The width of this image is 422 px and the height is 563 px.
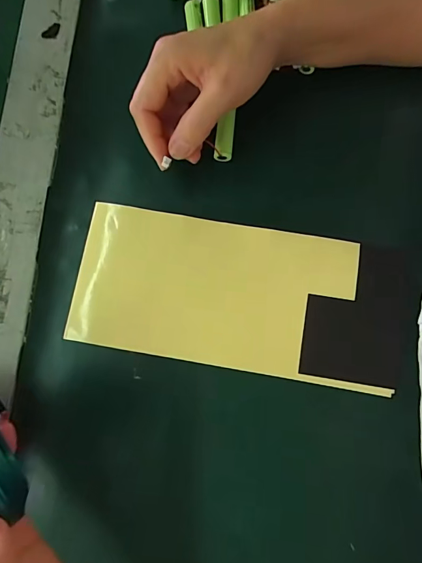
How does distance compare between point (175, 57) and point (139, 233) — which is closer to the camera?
point (175, 57)

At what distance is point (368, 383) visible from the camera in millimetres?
291

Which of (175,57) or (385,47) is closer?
(175,57)

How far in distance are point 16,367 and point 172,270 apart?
13.2 centimetres

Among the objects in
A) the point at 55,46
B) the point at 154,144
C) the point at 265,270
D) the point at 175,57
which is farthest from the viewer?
the point at 55,46

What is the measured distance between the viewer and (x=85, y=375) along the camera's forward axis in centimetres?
30.4

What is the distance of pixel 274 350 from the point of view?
0.30 m

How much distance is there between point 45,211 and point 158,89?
13.2cm

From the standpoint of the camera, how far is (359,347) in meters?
0.29

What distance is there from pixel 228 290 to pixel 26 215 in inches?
6.66

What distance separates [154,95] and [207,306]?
0.505 feet

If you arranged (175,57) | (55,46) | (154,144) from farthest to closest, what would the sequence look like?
(55,46), (154,144), (175,57)

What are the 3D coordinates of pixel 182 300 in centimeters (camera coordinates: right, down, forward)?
(-2.1, 1.3, 30.1)

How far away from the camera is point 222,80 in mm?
252

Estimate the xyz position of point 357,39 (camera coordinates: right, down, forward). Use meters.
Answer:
(0.112, -0.185, 0.288)

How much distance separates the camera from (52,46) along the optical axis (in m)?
0.33

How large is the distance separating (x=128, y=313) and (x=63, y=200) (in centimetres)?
10.5

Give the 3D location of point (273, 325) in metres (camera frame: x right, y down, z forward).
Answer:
(0.048, 0.032, 0.300)

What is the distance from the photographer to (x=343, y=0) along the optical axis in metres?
0.27

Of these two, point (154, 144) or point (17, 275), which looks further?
point (17, 275)

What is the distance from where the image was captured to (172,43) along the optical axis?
24.9 centimetres

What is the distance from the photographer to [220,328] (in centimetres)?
30.0

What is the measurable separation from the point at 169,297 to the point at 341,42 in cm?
23.4
